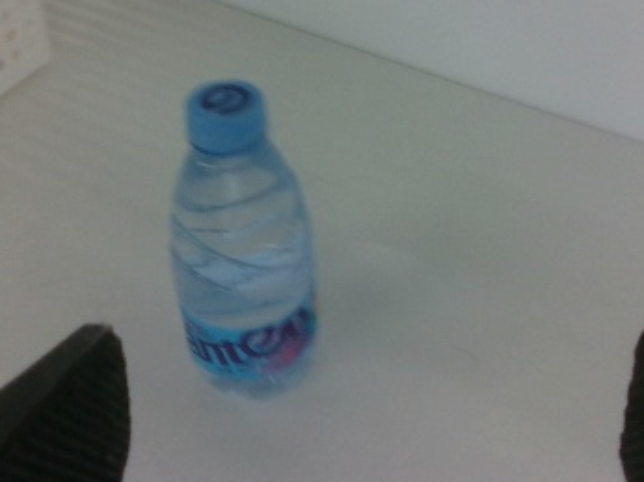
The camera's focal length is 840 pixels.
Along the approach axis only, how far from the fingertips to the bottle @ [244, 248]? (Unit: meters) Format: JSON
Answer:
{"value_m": 0.210}
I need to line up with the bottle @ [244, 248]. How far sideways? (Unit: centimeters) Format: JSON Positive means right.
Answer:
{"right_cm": -4.3}
